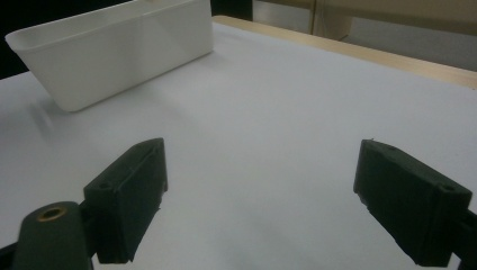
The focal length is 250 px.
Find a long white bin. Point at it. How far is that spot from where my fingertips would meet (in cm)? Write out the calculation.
Where the fingertips would meet: at (257, 149), depth ≈ 11.2 cm
Long white bin: at (93, 53), depth ≈ 31.6 cm
Forward = object depth − fingertip depth = 31.6 − 11.2 = 20.4 cm
Right of the fingertips ≈ -19.6 cm
Down from the fingertips ≈ -11.2 cm
Straight-line distance = √(forward² + right² + down²) = √(20.4² + (-19.6)² + (-11.2)²) = 30.4 cm
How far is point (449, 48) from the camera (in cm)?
184.2
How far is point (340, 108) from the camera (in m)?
0.298
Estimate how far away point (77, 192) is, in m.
0.235
